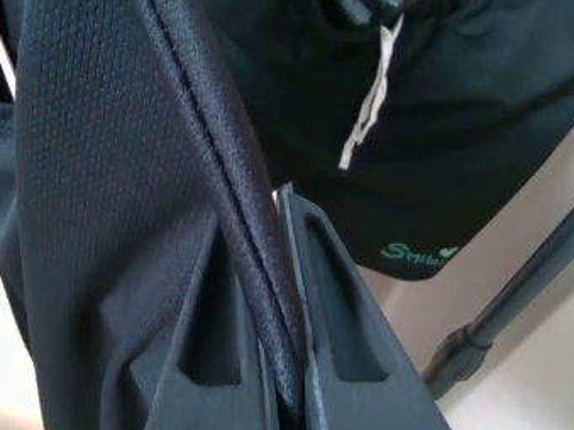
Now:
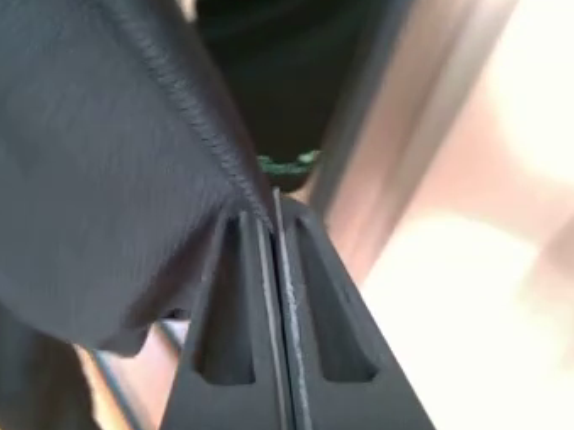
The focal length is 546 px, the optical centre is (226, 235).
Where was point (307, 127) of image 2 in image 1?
[456, 226]
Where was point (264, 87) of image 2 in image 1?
[426, 186]
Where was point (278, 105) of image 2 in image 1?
[434, 204]
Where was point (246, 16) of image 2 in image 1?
[428, 124]
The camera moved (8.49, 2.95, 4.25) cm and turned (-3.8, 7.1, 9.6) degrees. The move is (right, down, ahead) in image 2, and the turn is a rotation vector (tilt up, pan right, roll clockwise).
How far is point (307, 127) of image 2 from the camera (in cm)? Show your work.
Match in image 1: (456, 226)
Lens distortion: small
With the camera's turn undone = (456, 226) rotated by (3.8, -7.1, -9.6) degrees = (374, 160)
Disparity in x = 374 − 307 = 67 px
Pixels from centre = 374 − 226 = 148 px
Depth = (focal length × move right − pixels from centre × move ahead) ÷ disparity = (546 × 8.49 − 148 × 4.25) ÷ 67 = (4635.54 − 629) ÷ 67 = 4006.54 ÷ 67 = 59.8 cm
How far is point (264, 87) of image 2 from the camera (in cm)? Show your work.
Match in image 1: (426, 186)
Lens distortion: small
With the camera's turn undone = (426, 186) rotated by (3.8, -7.1, -9.6) degrees = (341, 125)
Disparity in x = 341 − 264 = 77 px
Pixels from centre = 341 − 226 = 115 px
Depth = (focal length × move right − pixels from centre × move ahead) ÷ disparity = (546 × 8.49 − 115 × 4.25) ÷ 77 = (4635.54 − 488.75) ÷ 77 = 4146.79 ÷ 77 = 53.9 cm
